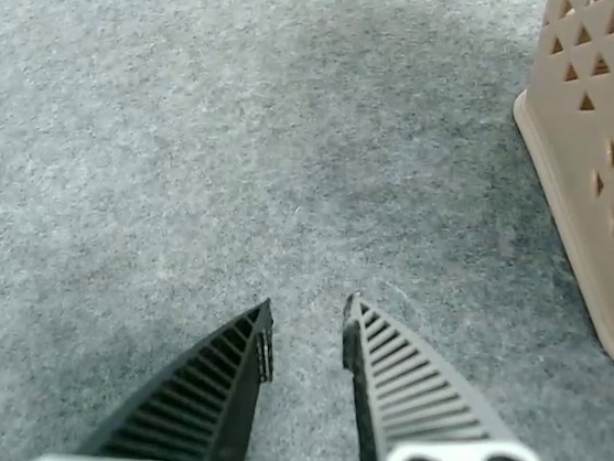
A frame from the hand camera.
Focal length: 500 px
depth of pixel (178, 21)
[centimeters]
31.8 cm.
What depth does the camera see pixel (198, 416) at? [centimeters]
9.3 cm.
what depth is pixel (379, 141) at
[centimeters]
23.6 cm.
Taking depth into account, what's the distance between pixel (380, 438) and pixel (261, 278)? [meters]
0.128 m.
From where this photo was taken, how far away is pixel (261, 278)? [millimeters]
206 mm.
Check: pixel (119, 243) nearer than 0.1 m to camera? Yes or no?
No.
